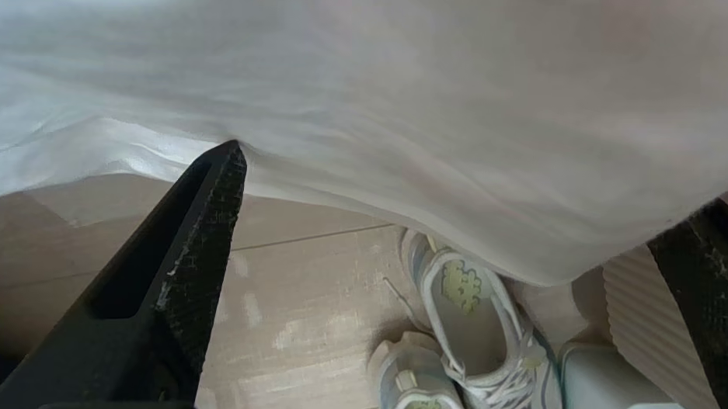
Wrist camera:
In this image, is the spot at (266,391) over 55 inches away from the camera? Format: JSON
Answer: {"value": false}
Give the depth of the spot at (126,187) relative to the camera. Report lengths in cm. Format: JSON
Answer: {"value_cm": 56.5}
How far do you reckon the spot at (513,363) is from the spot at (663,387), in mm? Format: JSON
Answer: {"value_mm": 129}
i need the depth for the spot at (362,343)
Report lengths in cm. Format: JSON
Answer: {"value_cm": 60.8}
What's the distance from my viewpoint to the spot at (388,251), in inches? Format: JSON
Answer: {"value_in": 23.3}
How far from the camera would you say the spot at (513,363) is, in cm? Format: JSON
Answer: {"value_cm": 48.0}
